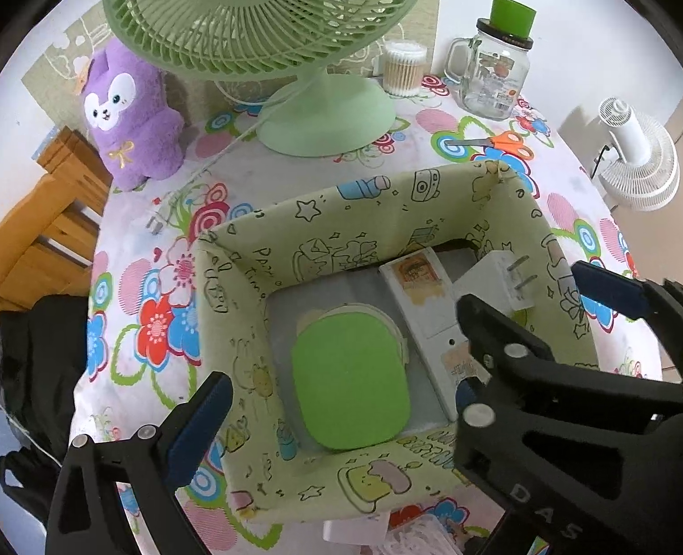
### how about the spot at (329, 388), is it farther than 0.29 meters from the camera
no

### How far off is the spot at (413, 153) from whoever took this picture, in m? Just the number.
0.269

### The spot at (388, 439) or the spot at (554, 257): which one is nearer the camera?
spot at (554, 257)

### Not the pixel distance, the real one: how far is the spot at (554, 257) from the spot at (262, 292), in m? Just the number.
0.192

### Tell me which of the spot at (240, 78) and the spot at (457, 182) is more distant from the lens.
spot at (240, 78)

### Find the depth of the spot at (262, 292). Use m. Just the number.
0.194

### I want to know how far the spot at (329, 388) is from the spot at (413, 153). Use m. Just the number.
0.246

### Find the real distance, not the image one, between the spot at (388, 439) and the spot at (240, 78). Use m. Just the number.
0.287

